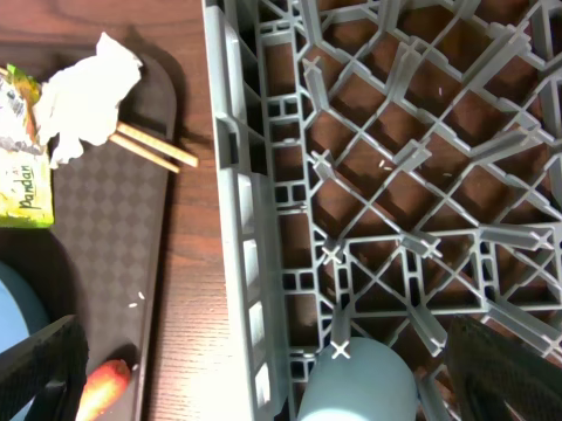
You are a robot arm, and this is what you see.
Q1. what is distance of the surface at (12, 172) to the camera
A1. 0.338 m

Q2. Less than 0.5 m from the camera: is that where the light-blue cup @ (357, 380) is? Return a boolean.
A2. true

